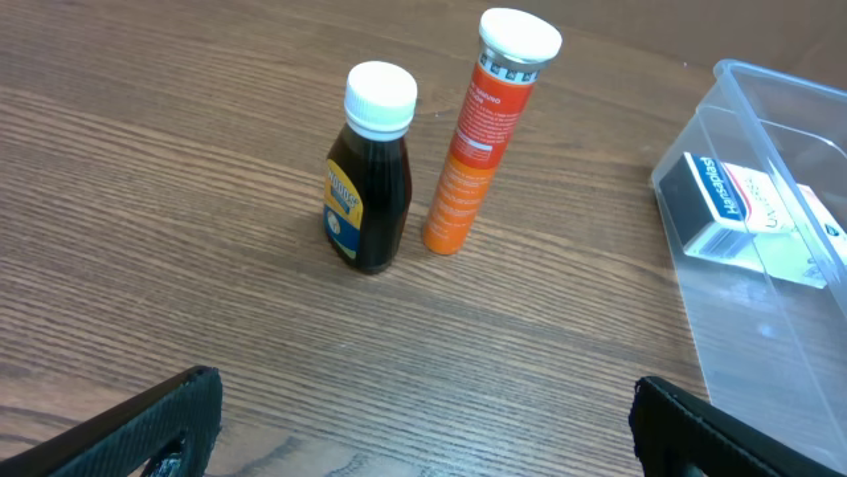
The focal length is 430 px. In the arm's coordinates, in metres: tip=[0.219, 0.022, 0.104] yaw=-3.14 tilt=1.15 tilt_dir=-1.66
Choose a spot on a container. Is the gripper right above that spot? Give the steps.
Container: at (760, 272)
Going straight down, the gripper lands: below the picture
Error right in the picture ≈ 0.196 m
Error up in the picture ≈ 0.100 m
Picture right, in the arm's axes = (cos(yaw), sin(yaw)) = (cos(-3.14), sin(-3.14)) = (-1.000, -0.002)
Picture up, in the arm's axes = (-sin(yaw), cos(yaw)) = (0.002, -1.000)
Move = error right × picture right + error up × picture up = 0.196 × (-1.000, -0.002) + 0.100 × (0.002, -1.000) = (-0.196, -0.100) m
Goal = tip + move = (0.219, 0.022) + (-0.196, -0.100) = (0.023, -0.078) m
Distance to move = √((-0.196)² + (-0.100)²) = 0.220 m
Lined up (within 0.02 m)? 0.220 ≥ 0.02, so no
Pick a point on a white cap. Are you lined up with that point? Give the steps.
White cap: at (380, 98)
Going straight down, the gripper lands: below the picture
Error right in the picture ≈ -0.018 m
Error up in the picture ≈ 0.118 m
Picture right, in the arm's axes = (cos(yaw), sin(yaw)) = (cos(-3.14), sin(-3.14)) = (-1.000, -0.002)
Picture up, in the arm's axes = (-sin(yaw), cos(yaw)) = (0.002, -1.000)
Move = error right × picture right + error up × picture up = -0.018 × (-1.000, -0.002) + 0.118 × (0.002, -1.000) = (0.018, -0.118) m
Goal = tip + move = (0.219, 0.022) + (0.018, -0.118) = (0.237, -0.096) m
Distance to move = √(0.018² + (-0.118)²) = 0.119 m
Lined up (within 0.02 m)? 0.119 ≥ 0.02, so no
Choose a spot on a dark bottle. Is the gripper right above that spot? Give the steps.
Dark bottle: at (368, 178)
Going straight down, the gripper lands: below the picture
Error right in the picture ≈ -0.018 m
Error up in the picture ≈ 0.113 m
Picture right, in the arm's axes = (cos(yaw), sin(yaw)) = (cos(-3.14), sin(-3.14)) = (-1.000, -0.002)
Picture up, in the arm's axes = (-sin(yaw), cos(yaw)) = (0.002, -1.000)
Move = error right × picture right + error up × picture up = -0.018 × (-1.000, -0.002) + 0.113 × (0.002, -1.000) = (0.018, -0.113) m
Goal = tip + move = (0.219, 0.022) + (0.018, -0.113) = (0.237, -0.091) m
Distance to move = √(0.018² + (-0.113)²) = 0.114 m
Lined up (within 0.02 m)? 0.114 ≥ 0.02, so no
